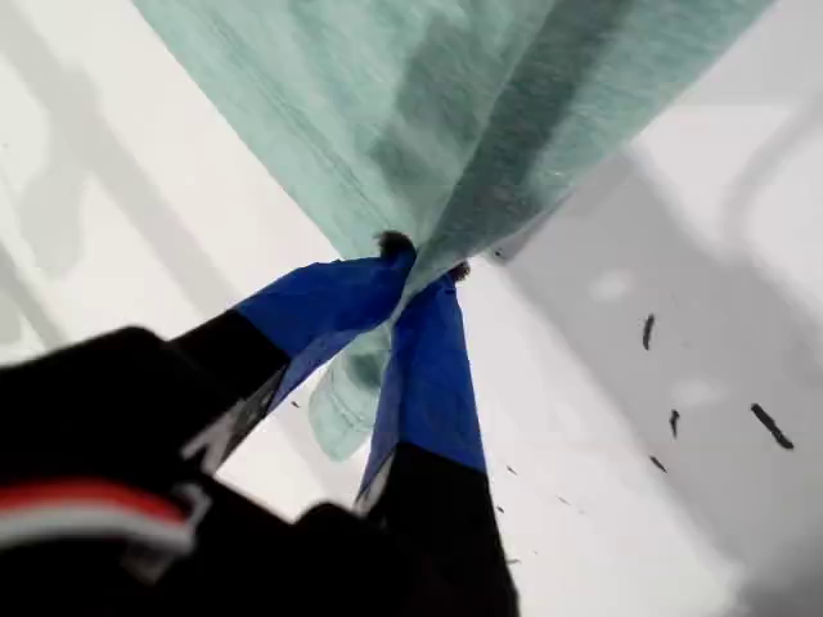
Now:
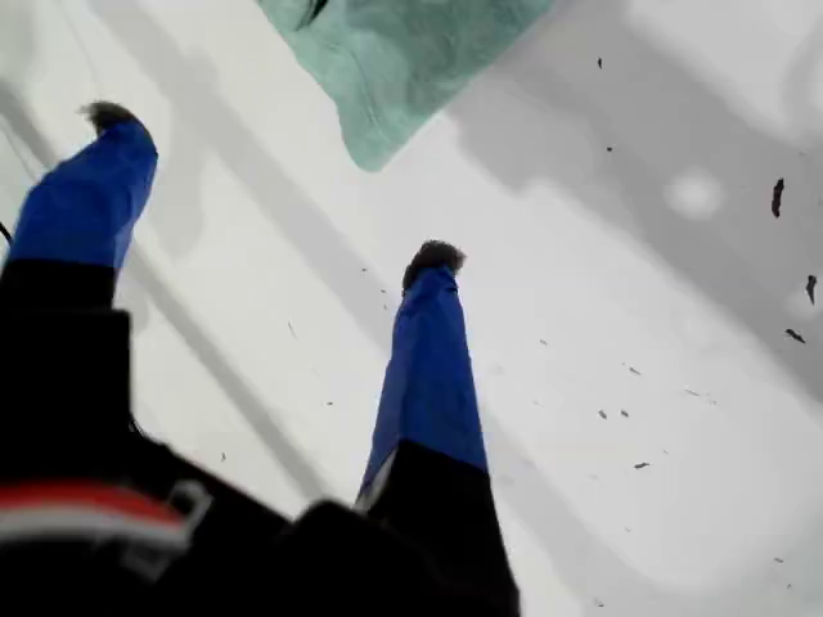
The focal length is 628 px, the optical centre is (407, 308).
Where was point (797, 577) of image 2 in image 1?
out of view
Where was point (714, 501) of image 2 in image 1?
[578, 595]
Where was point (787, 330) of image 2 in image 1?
[651, 457]
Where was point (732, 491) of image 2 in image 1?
[594, 588]
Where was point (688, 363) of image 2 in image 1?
[560, 467]
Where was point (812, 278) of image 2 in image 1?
[675, 413]
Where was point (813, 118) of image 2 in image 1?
[686, 267]
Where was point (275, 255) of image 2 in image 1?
[160, 292]
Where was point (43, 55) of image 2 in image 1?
out of view
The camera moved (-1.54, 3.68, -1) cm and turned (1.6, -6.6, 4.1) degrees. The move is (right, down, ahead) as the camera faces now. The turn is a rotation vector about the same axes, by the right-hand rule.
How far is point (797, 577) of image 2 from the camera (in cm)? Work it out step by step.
Match in image 1: out of view, so can't triangulate
Estimated depth ≈ 23.4 cm
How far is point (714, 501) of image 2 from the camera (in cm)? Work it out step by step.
Match in image 1: (578, 595)
Lens distortion: small
Without the rotation = (578, 595) rotated by (-1.6, 6.6, -4.1) degrees = (684, 613)
Disparity in y = 613 − 501 = 112 px
Pixels from centre = 613 − 308 = 305 px
Depth = (focal length × move down − pixels from centre × move ahead) ÷ disparity = (628 × 3.68 − 305 × (-1)) ÷ 112 = (2311.04 − (-305)) ÷ 112 = 2616.04 ÷ 112 = 23.4 cm
